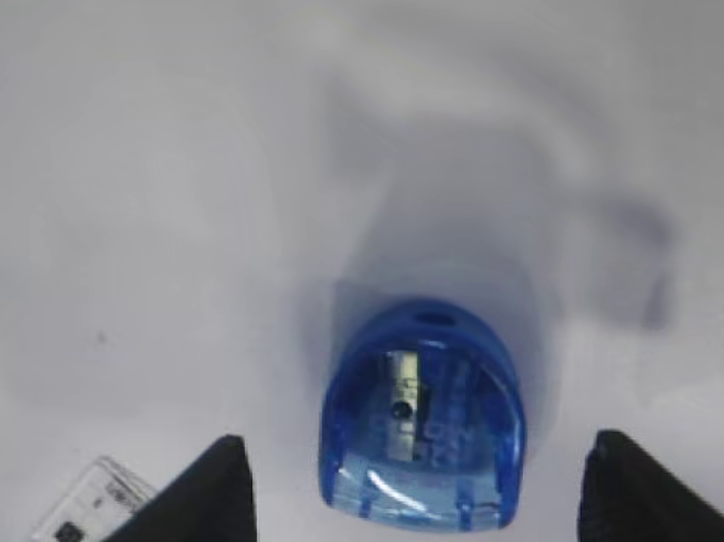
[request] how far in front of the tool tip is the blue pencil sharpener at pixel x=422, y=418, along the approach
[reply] 10 mm
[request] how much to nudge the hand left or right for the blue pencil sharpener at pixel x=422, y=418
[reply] 2 mm right
